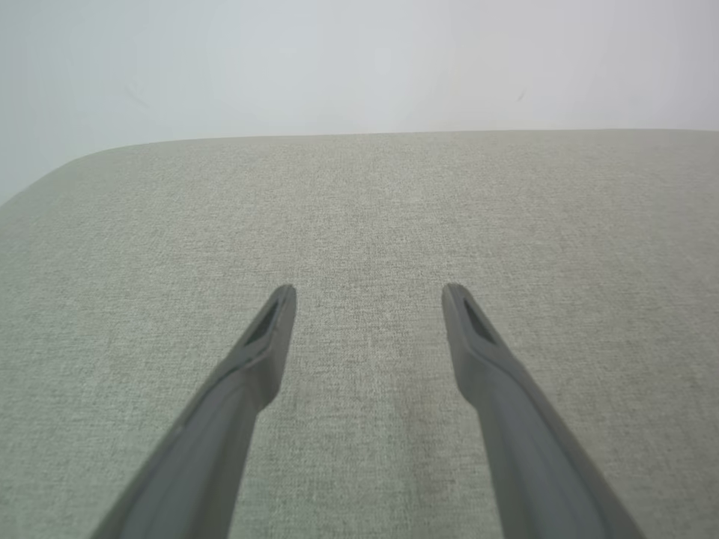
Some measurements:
Which is nearer to us in this shot, the surface at (x=601, y=34) or the surface at (x=474, y=364)?
the surface at (x=474, y=364)
Which is nearer to us in this shot, the surface at (x=614, y=124) or the surface at (x=268, y=352)?
the surface at (x=268, y=352)
Which is nearer to us in this shot, the surface at (x=371, y=123) or the surface at (x=193, y=416)?
the surface at (x=193, y=416)
How far back from the lens is the surface at (x=441, y=254)?
22.0 cm
Kindly provide the distance between the surface at (x=268, y=352) and the surface at (x=601, y=34).
66.4 cm
Based on this photo, what's the distance between the surface at (x=371, y=123) and the surface at (x=441, y=254)?
43.3 cm
The surface at (x=474, y=364) is how far from the surface at (x=193, y=416)?
5.8 cm
